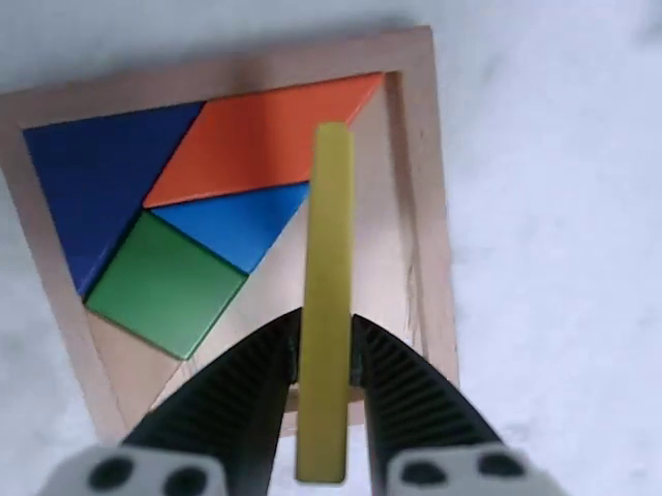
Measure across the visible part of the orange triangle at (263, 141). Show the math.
Real span ≈ 2.7 cm
Opposite edges: (255, 93), (271, 187)
Span in the image = sqrt((271 - 255)^2 + (187 - 93)^2) = 95 px
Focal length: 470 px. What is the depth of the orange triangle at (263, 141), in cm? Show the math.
Distance from the camera = focal length * real span / span in the image = 470 * 2.7 / 95 = 13.4 cm
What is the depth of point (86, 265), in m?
0.145
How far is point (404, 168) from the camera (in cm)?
14.7
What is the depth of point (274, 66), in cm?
13.2
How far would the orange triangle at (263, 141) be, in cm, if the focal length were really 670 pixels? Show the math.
Distance from the camera = focal length * real span / span in the image = 670 * 2.7 / 95 = 19.0 cm
